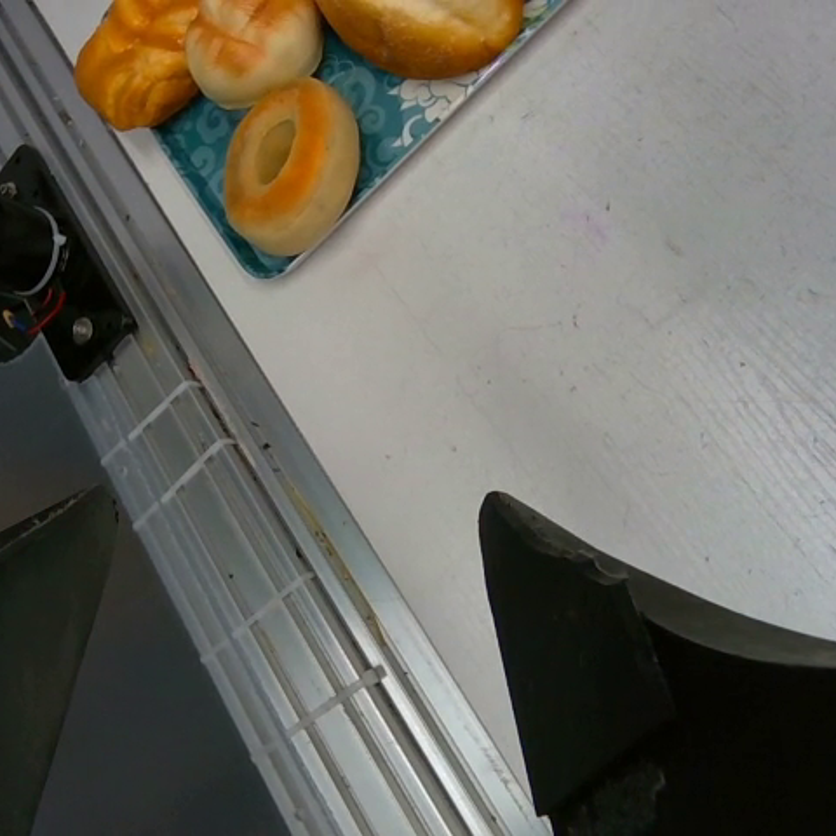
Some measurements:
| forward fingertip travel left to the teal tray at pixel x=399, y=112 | 0.298 m. |
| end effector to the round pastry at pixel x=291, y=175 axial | 0.248 m. |
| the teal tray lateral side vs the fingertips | Right. |
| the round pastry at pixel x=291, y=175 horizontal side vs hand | Left. |
